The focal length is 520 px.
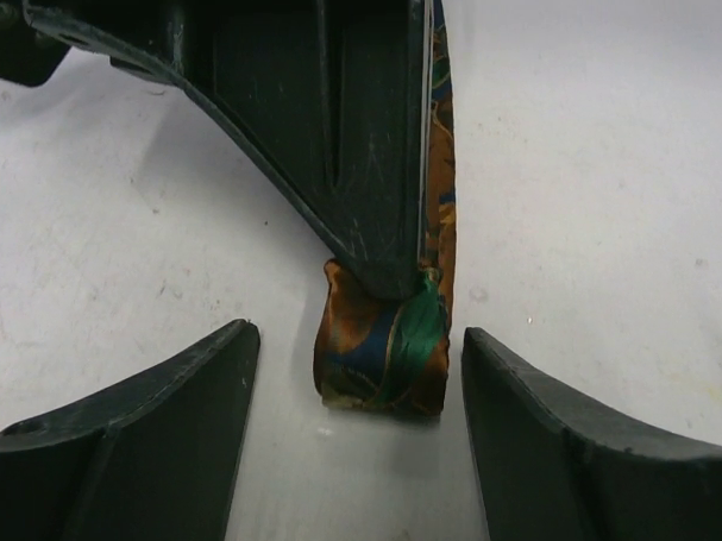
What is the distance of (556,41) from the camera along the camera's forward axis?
0.264m

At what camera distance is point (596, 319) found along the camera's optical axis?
0.168m

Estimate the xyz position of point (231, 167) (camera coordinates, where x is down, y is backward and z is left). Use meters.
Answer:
(-0.039, -0.195, 0.049)

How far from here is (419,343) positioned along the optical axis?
12.6cm

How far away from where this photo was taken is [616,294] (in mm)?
174

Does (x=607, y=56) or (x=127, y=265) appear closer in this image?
(x=127, y=265)

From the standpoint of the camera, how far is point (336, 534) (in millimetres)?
126

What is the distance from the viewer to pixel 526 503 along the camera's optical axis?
0.083 metres

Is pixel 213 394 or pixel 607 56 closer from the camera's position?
pixel 213 394

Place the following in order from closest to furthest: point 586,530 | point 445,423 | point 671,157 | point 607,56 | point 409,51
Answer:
point 586,530
point 409,51
point 445,423
point 671,157
point 607,56

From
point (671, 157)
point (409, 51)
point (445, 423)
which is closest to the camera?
point (409, 51)

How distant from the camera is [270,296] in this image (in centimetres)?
16.4

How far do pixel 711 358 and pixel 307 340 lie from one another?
130 mm

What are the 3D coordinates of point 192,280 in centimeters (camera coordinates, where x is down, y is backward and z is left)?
(0.3, -16.5, 5.4)

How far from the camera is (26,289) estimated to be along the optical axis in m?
0.160

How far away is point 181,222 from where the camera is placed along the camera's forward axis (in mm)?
178

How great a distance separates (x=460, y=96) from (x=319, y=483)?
174 mm

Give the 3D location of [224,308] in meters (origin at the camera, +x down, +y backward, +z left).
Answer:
(0.012, -0.160, 0.042)

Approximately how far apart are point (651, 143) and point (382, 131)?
155 mm

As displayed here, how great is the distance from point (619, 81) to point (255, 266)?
0.200m

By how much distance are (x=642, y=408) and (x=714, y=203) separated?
0.104m

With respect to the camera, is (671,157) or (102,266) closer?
(102,266)

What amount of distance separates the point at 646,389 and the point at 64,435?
0.504 ft
